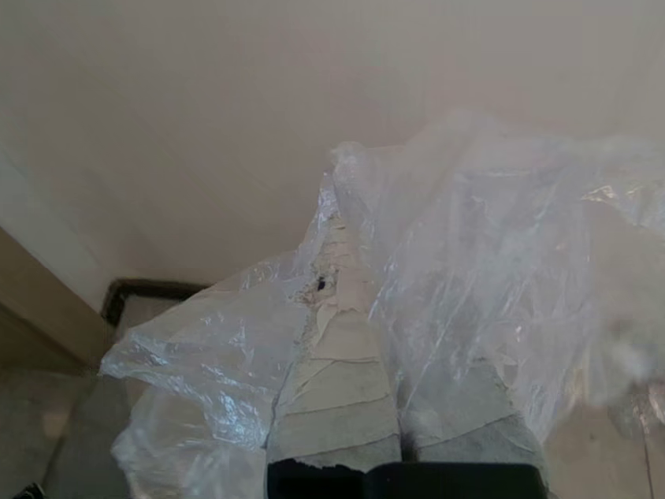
The distance from the camera to the spot at (242, 109) is 484 millimetres.
The distance from the camera to the spot at (152, 196) is 638 millimetres.
The distance from the camera to the spot at (239, 107) is 482 millimetres.
The distance from the camera to the spot at (611, 59) is 380 millimetres.
